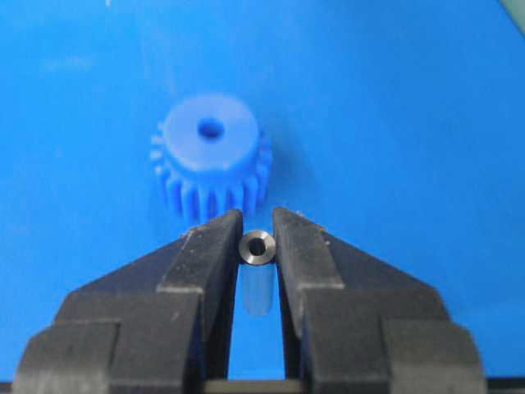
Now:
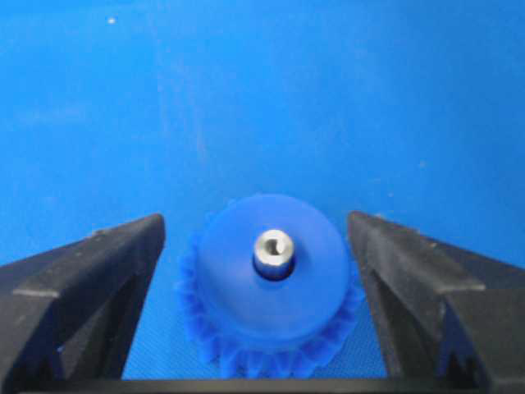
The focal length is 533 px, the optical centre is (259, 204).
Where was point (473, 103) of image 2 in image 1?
[365, 60]
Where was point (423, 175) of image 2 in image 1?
[326, 105]
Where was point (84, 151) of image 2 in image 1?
[90, 90]
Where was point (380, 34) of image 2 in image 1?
[302, 15]
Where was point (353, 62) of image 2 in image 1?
[282, 34]
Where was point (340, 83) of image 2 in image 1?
[271, 48]
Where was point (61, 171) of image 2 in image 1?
[74, 102]
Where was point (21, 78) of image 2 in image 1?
[44, 44]
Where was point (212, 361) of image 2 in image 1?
[176, 212]
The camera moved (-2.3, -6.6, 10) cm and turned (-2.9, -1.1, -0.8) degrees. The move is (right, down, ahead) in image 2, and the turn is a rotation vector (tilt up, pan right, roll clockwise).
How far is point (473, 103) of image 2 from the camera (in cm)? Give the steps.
Same point in image 1: (365, 60)
Lens distortion: small
With the camera's turn undone = (365, 60) rotated by (2.9, 1.1, 0.8) degrees = (380, 32)
Disparity in x = 380 - 473 = -93 px
Pixels from centre = 380 - 259 = 121 px
Depth = (focal length × move right - pixels from centre × move ahead) / disparity = (533 × (-2.3) - 121 × 10) / (-93) = (-1225.9 - 1210) / (-93) = -2435.9 / (-93) = 26.2 cm
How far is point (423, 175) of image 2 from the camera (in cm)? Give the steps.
Same point in image 1: (326, 105)
Lens distortion: small
With the camera's turn undone = (326, 105) rotated by (2.9, 1.1, 0.8) degrees = (339, 78)
Disparity in y = 78 - 175 = -97 px
Pixels from centre = 78 - 204 = -126 px
Depth = (focal length × move down - pixels from centre × move ahead) / disparity = (533 × (-6.6) - (-126) × 10) / (-97) = (-3517.8 - (-1260)) / (-97) = -2257.8 / (-97) = 23.3 cm
